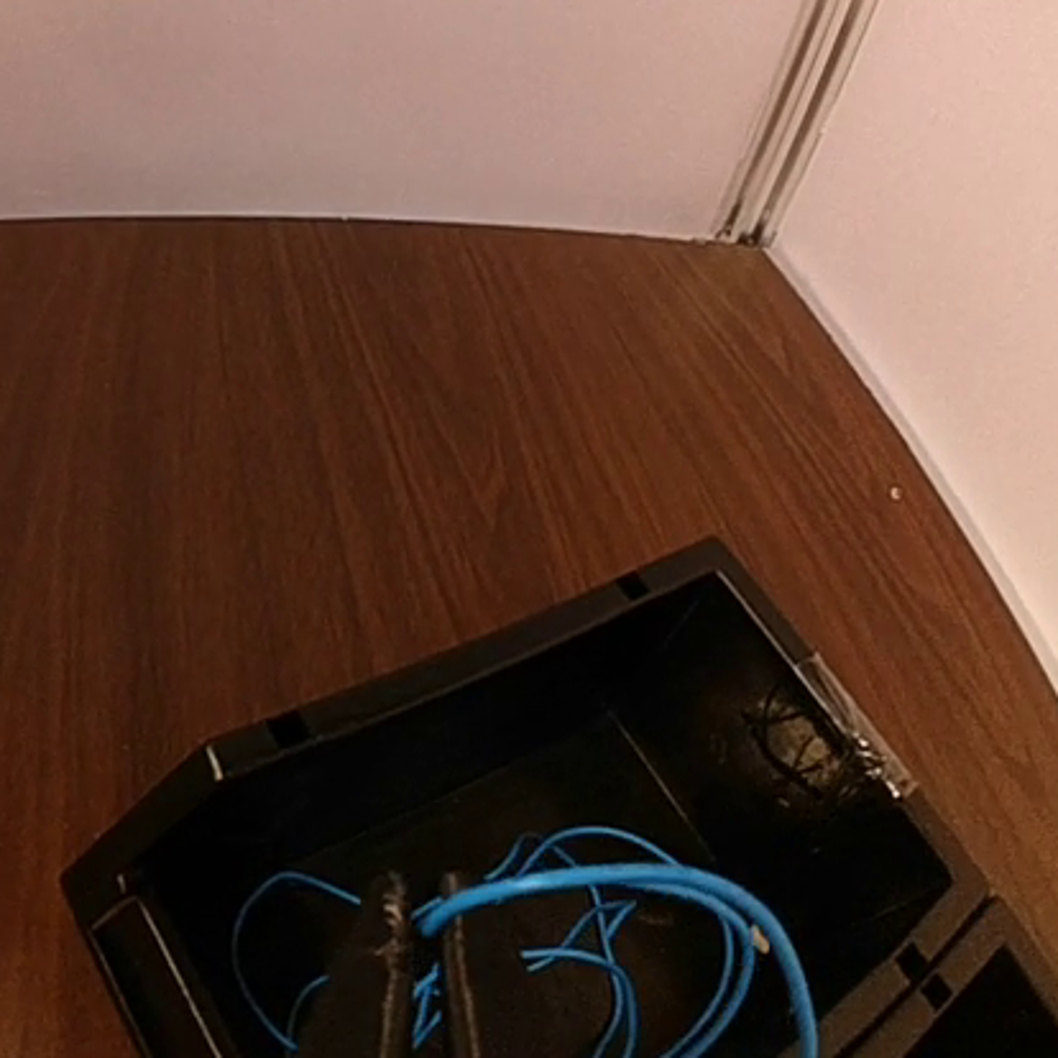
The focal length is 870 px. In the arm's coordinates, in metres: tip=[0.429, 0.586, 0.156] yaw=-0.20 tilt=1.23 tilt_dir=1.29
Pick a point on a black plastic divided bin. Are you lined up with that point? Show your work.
Black plastic divided bin: at (660, 709)
Where the gripper would land if lowered vertically: (318, 1044)
Gap right in the picture ~ 0.094 m
Gap up in the picture ~ 0.092 m
Picture right, in the arm's axes = (cos(yaw), sin(yaw)) = (cos(-0.20), sin(-0.20)) = (0.980, -0.199)
Picture up, in the arm's axes = (-sin(yaw), cos(yaw)) = (0.199, 0.980)
Move = gap right * picture right + gap up * picture up = 0.094 * (0.980, -0.199) + 0.092 * (0.199, 0.980) = (0.110, 0.071) m
New position = tip + move = (0.429, 0.586) + (0.110, 0.071) = (0.539, 0.657) m
Distance to move = sqrt(0.110**2 + 0.071**2) = 0.131 m
Lined up (within 0.02 m)? 0.131 >= 0.02, so no
